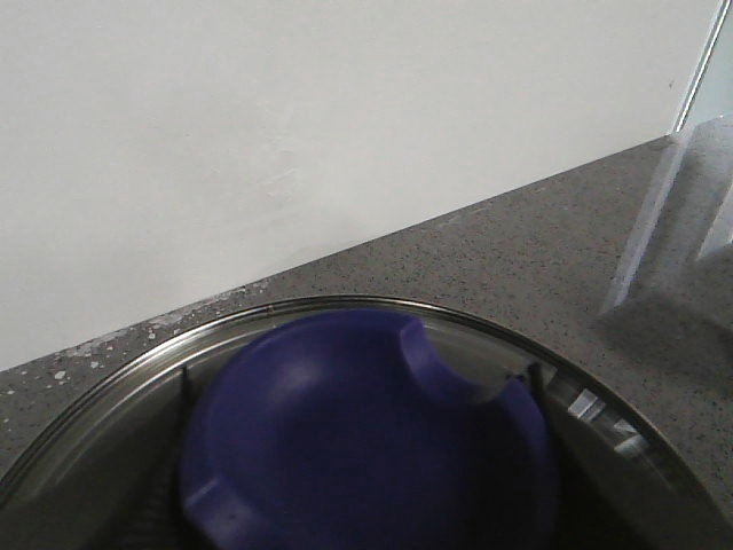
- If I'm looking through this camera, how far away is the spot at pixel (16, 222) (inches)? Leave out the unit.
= 12.0
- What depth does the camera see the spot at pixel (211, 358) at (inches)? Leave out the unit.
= 6.5
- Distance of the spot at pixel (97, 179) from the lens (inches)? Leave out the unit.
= 12.5
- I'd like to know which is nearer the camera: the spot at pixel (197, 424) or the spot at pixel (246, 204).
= spot at pixel (197, 424)
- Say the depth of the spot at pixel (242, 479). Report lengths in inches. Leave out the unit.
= 3.4
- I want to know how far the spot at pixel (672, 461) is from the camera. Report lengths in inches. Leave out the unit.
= 3.3
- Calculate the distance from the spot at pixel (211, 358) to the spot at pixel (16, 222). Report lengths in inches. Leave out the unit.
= 8.0
